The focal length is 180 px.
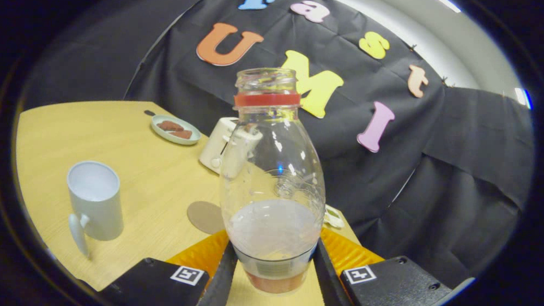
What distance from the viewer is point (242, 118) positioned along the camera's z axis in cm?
9.0

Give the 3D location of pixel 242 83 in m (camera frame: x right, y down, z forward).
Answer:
(-0.015, -0.041, 0.084)

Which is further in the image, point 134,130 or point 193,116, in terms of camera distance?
point 193,116

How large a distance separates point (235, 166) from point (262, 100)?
0.130 feet

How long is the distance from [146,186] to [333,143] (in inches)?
30.23

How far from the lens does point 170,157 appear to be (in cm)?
44.8

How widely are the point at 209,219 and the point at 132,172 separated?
212 mm

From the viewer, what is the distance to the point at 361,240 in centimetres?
87.0

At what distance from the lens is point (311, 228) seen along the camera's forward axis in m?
0.092

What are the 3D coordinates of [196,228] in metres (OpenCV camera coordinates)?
(-0.141, 0.159, 0.283)

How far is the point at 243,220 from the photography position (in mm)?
88

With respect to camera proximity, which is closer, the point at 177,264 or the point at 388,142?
the point at 177,264

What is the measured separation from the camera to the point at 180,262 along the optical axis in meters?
0.077

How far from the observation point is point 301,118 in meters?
0.797

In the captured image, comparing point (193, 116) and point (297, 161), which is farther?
point (193, 116)

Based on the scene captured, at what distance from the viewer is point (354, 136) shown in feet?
2.660

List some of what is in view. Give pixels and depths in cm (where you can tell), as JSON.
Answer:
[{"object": "cup", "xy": [95, 199]}, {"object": "coaster", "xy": [206, 217], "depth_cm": 32.3}, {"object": "small plate", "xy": [176, 130], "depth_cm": 57.2}, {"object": "table", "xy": [159, 186], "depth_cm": 32.8}, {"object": "white toaster-like box", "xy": [217, 145], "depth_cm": 46.7}, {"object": "bottle", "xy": [271, 175], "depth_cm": 8.4}]

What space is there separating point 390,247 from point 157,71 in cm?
170.7
